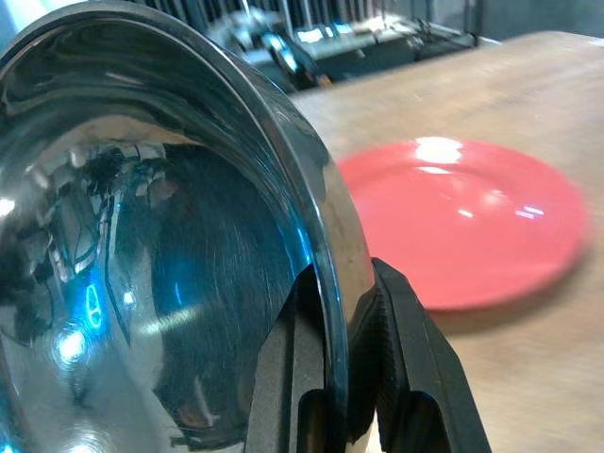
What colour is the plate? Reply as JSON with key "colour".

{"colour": "red"}

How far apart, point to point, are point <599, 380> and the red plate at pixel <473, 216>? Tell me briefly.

Roughly 5.3 in in a straight line.

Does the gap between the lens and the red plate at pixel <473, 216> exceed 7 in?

yep

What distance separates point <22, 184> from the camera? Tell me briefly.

Approximately 5.9 in.

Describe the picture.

A black gripper holds the rim of a shiny silver bowl, with a red plate on a light wooden table behind it.

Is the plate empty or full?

The plate is empty.

